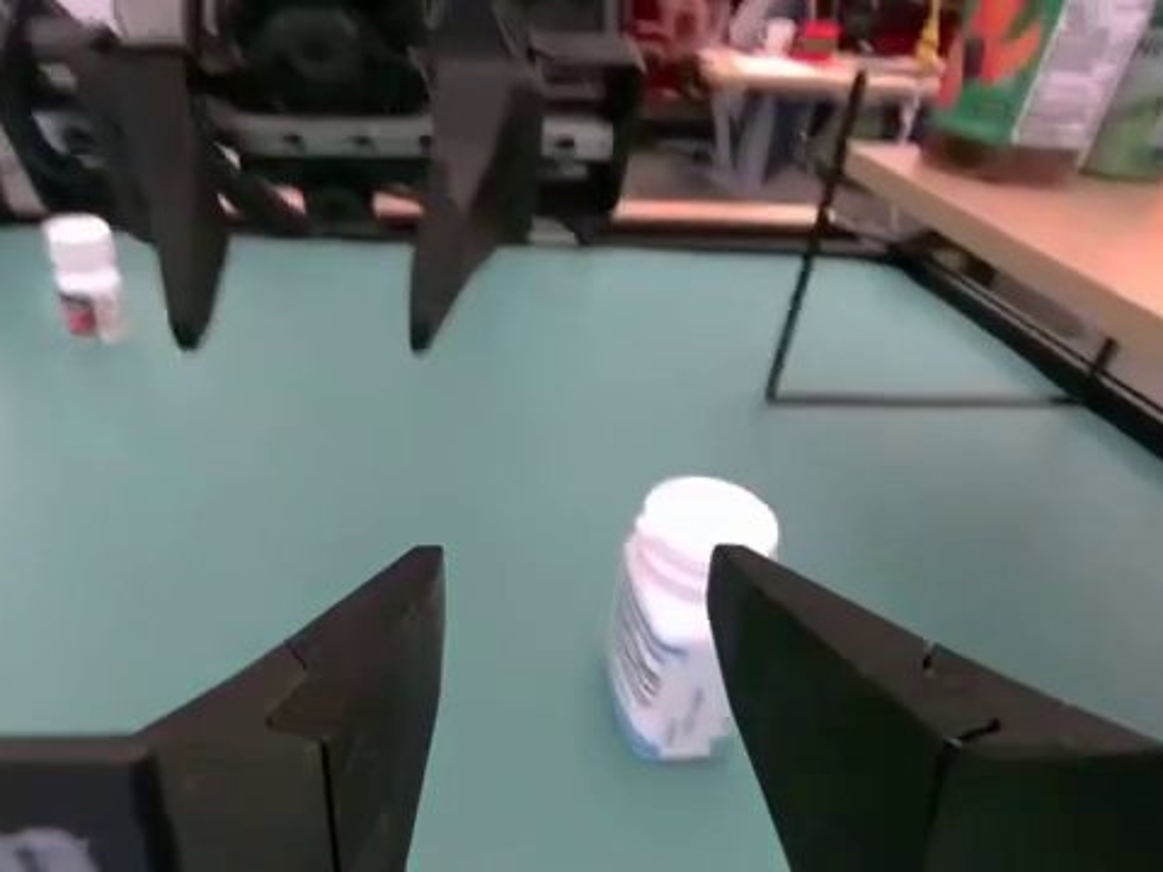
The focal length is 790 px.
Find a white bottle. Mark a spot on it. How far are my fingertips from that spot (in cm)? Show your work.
Where the fingertips would meet: at (576, 573), depth ≈ 10.9 cm
White bottle: at (703, 512), depth ≈ 23.1 cm
Ahead = object depth − fingertip depth = 23.1 − 10.9 = 12.2 cm
Right of the fingertips ≈ 4.9 cm
Down from the fingertips ≈ 0.3 cm
Distance = √(ahead² + right² + down²) = √(12.2² + 4.9² + 0.3²) = 13.2 cm
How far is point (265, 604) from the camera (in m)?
0.299
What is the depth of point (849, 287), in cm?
60.6
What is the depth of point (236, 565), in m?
0.315
